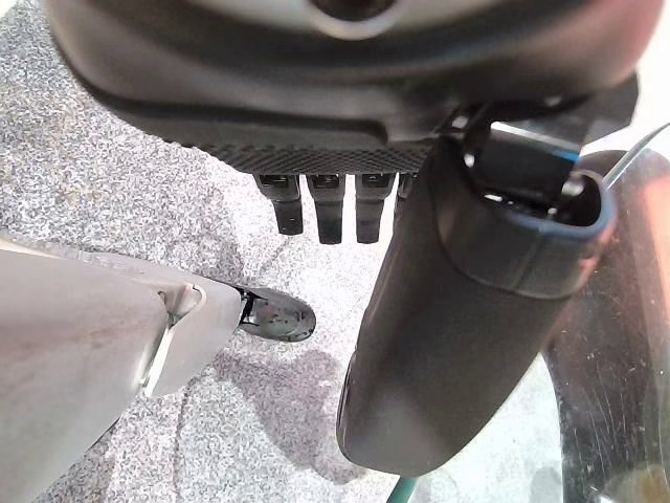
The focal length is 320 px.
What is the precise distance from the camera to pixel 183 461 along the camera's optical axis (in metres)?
0.434

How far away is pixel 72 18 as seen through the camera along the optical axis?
0.133ft

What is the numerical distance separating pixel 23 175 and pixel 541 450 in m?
0.933

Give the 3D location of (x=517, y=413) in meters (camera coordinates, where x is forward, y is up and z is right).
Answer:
(0.598, -0.276, 0.312)

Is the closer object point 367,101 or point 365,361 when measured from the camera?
point 367,101

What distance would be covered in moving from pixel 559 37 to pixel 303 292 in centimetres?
48.2

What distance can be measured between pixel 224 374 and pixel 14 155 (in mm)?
400

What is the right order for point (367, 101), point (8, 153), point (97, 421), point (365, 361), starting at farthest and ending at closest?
point (8, 153) > point (97, 421) > point (365, 361) > point (367, 101)

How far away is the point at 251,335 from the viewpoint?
18.76 inches

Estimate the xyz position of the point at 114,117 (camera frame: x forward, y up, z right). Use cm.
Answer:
(45.1, 20.9, -33.4)

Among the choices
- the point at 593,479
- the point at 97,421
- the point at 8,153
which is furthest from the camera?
the point at 8,153

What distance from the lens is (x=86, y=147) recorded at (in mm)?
436

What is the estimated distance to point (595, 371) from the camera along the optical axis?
21.5cm

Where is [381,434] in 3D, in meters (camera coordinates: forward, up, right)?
(0.079, -0.042, 0.008)

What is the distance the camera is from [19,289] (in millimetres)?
83

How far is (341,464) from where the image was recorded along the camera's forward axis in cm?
49.4

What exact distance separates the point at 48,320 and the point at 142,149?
46.4cm

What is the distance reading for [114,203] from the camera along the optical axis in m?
0.438

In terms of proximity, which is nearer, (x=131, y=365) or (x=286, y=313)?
(x=131, y=365)

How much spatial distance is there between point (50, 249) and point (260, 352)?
11.80 inches

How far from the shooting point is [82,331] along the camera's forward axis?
10.0cm

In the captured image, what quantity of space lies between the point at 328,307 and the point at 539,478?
510 mm

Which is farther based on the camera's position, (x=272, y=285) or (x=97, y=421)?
(x=272, y=285)
